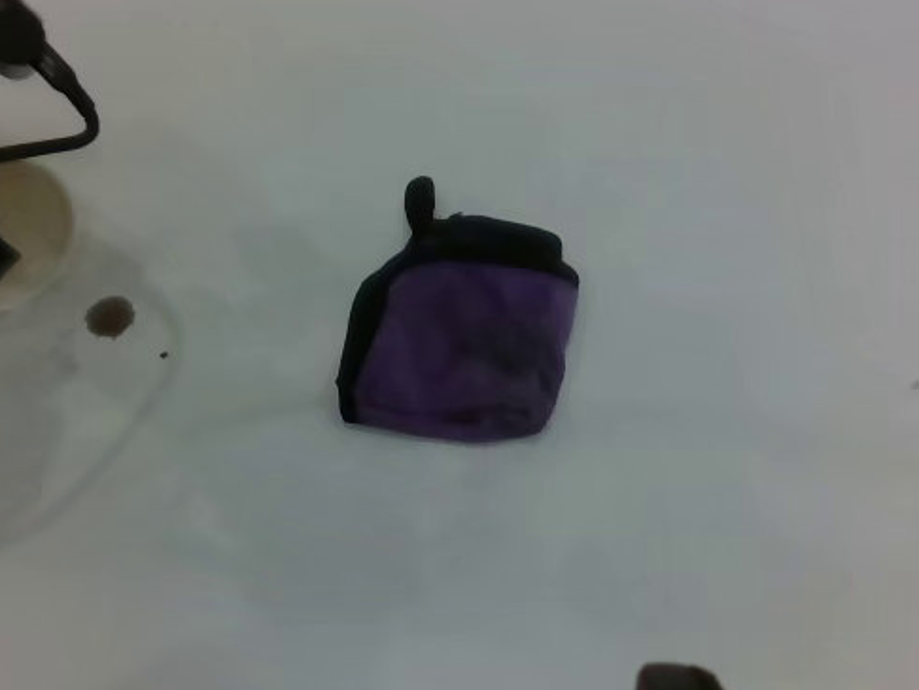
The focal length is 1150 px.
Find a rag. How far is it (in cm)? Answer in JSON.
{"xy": [460, 345], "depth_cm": 55.0}
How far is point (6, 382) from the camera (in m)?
0.576
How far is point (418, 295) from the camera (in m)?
0.567
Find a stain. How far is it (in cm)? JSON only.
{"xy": [110, 316], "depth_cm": 59.3}
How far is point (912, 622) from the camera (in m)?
0.480
